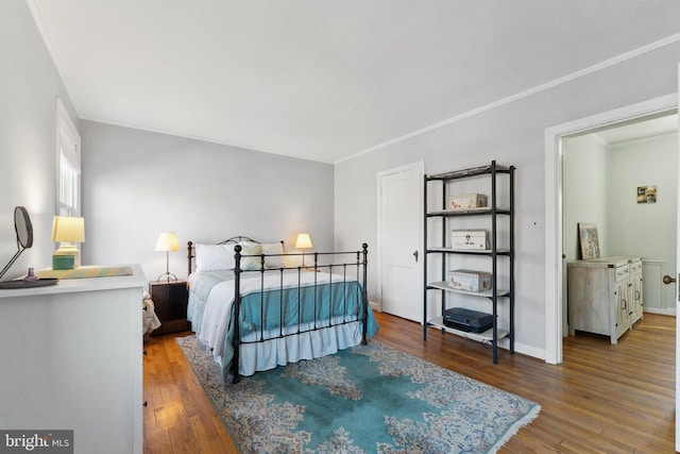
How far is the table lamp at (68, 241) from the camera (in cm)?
203.7
